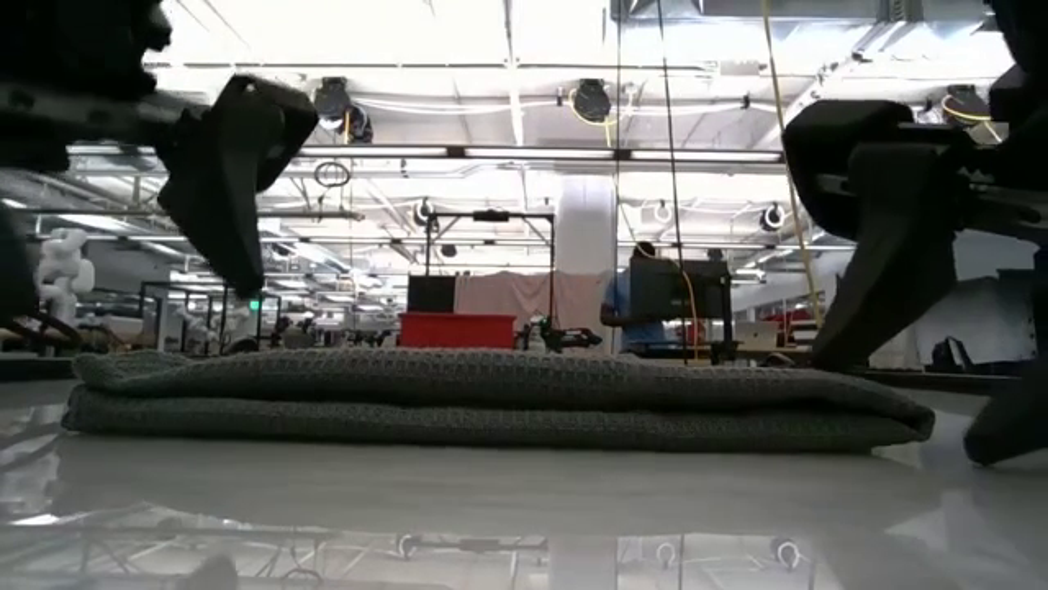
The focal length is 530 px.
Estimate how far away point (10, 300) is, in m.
0.13
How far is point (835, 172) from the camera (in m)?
0.22
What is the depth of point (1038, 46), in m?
0.15
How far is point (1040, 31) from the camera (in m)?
0.14
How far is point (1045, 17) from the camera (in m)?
0.14
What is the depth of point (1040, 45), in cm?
14.7
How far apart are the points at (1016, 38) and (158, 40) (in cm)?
27.5
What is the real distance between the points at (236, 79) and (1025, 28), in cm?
26.7
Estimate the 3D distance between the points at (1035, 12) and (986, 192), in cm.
5.4
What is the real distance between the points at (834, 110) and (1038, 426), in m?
0.13
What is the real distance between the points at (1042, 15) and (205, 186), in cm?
26.3
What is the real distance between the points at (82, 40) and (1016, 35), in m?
0.29
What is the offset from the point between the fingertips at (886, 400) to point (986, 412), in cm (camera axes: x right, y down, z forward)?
0.9, -0.1, -2.1
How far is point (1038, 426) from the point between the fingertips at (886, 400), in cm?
3.0
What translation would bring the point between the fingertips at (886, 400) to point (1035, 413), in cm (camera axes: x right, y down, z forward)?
1.7, -0.2, -2.5
